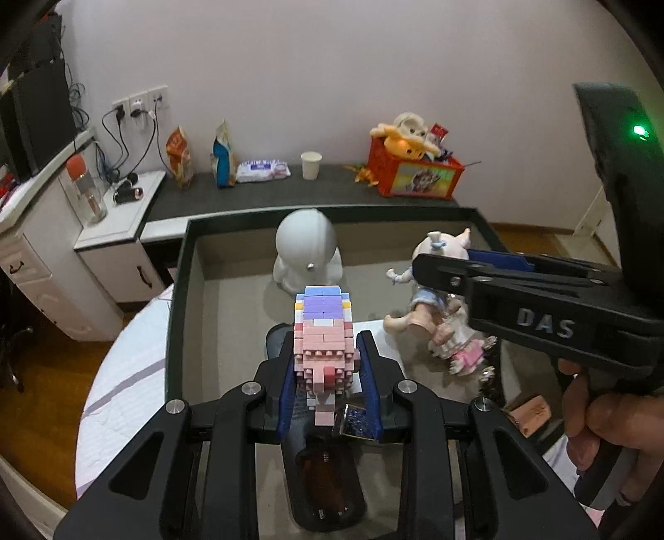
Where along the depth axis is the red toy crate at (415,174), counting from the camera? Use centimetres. 82.7 centimetres
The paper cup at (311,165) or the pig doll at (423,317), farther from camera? The paper cup
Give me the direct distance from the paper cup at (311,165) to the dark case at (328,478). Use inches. 35.0 inches
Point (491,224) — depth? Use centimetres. 148.1 centimetres
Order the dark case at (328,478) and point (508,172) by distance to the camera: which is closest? The dark case at (328,478)
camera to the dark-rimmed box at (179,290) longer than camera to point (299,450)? Yes
